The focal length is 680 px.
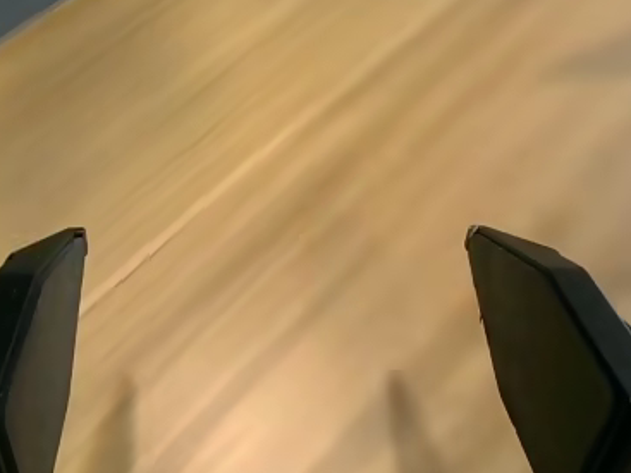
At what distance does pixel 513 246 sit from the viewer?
4.76 inches

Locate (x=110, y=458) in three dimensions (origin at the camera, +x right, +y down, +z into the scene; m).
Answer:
(-0.057, 0.062, 0.185)

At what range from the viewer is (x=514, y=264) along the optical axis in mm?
117

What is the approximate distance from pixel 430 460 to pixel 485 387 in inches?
1.06

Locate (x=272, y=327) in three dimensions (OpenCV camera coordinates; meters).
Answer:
(-0.013, 0.028, 0.205)

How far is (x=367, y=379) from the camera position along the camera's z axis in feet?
0.654

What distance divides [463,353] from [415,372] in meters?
0.016

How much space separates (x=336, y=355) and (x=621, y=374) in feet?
0.395

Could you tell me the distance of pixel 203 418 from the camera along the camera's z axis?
0.630ft

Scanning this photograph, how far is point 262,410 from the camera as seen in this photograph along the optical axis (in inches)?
7.64

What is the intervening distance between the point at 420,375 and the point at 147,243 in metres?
0.093

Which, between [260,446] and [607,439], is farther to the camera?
[260,446]

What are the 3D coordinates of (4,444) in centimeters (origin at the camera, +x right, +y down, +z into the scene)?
(-3.8, 2.5, 7.9)

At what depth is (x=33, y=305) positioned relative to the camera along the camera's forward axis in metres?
0.093

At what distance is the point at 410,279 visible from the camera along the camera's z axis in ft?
0.701

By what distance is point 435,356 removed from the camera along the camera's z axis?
20.3 centimetres

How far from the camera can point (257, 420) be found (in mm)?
193

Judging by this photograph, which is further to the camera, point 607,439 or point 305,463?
point 305,463

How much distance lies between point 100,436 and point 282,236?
81 mm
